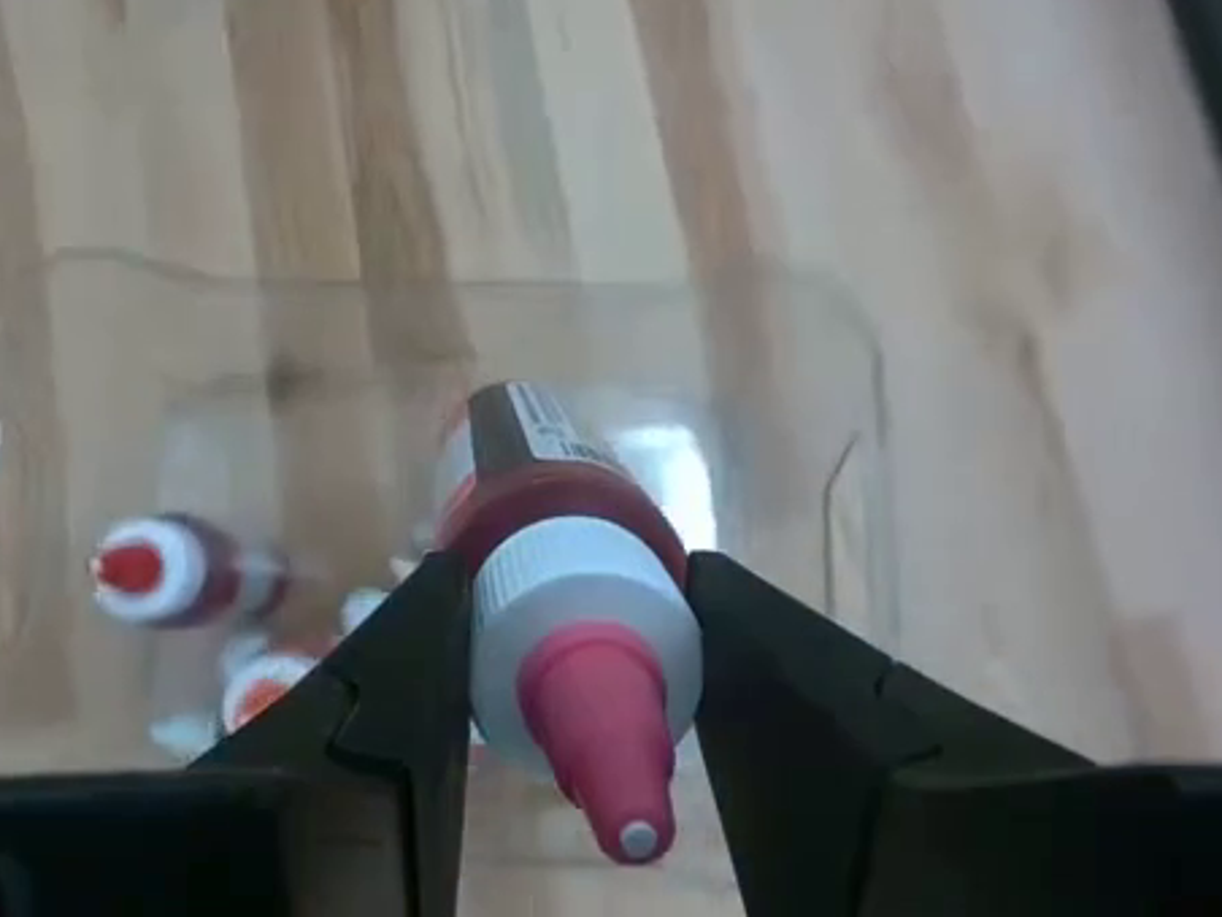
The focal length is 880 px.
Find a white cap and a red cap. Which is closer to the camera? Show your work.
White cap: at (150, 536), depth ≈ 23.8 cm
Red cap: at (588, 672), depth ≈ 8.6 cm
Comparison: 8.6 < 23.8
Closer to the camera: red cap
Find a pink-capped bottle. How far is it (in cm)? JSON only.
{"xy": [558, 534], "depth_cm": 10.0}
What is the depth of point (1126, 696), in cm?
32.5
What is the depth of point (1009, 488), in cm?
33.9
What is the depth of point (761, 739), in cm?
7.8
